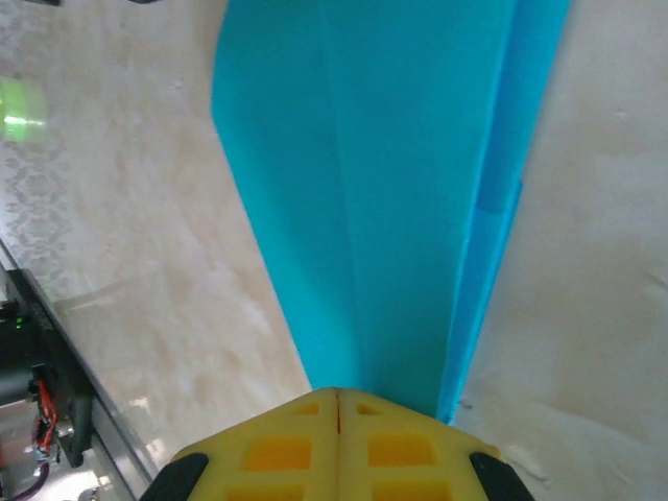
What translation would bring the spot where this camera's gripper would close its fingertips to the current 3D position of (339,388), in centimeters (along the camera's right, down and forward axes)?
(0.1, -0.6, -0.5)

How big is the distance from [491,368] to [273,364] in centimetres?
6.9

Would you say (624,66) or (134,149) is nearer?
(624,66)

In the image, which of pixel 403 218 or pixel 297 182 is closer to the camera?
pixel 403 218

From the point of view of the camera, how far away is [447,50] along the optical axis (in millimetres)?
74

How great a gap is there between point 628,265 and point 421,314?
37 millimetres

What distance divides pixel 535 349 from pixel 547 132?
3.8 centimetres

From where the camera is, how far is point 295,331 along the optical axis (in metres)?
0.115

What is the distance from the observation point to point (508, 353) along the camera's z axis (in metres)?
0.078

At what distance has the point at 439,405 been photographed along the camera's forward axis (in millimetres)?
85

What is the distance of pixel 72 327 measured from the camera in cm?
27.7

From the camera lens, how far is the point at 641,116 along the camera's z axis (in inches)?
2.38

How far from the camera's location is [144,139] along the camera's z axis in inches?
6.81

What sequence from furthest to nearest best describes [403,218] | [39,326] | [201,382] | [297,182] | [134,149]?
1. [39,326]
2. [134,149]
3. [201,382]
4. [297,182]
5. [403,218]

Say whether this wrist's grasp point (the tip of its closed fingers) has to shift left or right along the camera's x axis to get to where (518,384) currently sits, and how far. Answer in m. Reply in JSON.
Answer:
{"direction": "right", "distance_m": 0.034}

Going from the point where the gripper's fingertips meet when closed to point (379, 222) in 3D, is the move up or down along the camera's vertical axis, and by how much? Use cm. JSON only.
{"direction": "up", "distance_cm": 4.2}

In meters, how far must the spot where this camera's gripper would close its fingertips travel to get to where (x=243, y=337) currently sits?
0.055

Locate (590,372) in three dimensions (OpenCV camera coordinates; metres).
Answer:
(0.043, 0.020, 0.069)

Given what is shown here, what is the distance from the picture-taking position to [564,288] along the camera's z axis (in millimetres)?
70

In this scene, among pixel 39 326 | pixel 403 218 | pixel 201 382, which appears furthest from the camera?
pixel 39 326

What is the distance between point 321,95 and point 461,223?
4.7 centimetres

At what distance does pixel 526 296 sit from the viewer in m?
0.074

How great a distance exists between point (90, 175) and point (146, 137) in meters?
0.076

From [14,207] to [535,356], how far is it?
44.1 cm

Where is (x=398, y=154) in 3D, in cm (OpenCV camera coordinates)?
(1.3, -2.1, 8.4)

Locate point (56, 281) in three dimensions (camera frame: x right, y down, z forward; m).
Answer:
(-0.199, 0.019, 0.292)

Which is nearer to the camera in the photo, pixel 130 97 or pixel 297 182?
pixel 297 182
